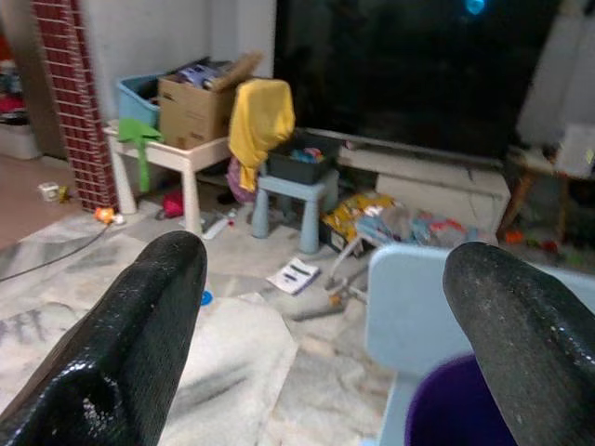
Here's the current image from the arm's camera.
Order the spot at 310,368 and the spot at 262,165 by distance to the camera: which is closest?
1) the spot at 262,165
2) the spot at 310,368

2

does the spot at 260,396 sit closer to the lens than the spot at 33,321 does
1) No
2) Yes

2

depth from camera for the spot at 351,357
1) 65.0 centimeters
2) 114.1 centimeters

2

Distance of the spot at 191,190 from the lens?
1) 151.9 centimeters
2) 224.1 centimeters

1

I'd like the distance from the camera to the spot at 165,238.
1) 10.1 centimeters
2) 17.0 centimeters
3) 28.5 centimeters
4) 6.0 centimeters

1

Estimate, in the real 3D scene, the distance from the spot at 310,368 to the spot at 33,321.
1) 88.8 centimeters
2) 55.8 centimeters
3) 141.4 centimeters

1

